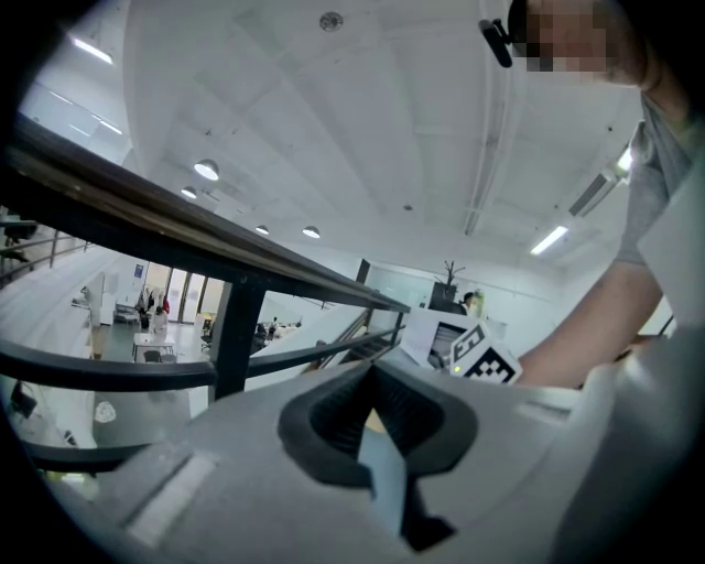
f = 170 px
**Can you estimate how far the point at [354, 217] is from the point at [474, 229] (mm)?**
It's about 3936 millimeters.

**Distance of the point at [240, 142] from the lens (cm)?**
Estimated at 290.5 centimeters.

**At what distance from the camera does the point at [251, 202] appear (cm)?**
That's 560.3 centimeters.

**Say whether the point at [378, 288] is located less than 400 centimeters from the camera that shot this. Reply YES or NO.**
NO

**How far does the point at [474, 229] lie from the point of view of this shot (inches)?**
I'd say 150.8 inches.

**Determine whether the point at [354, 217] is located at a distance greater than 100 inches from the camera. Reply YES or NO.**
YES

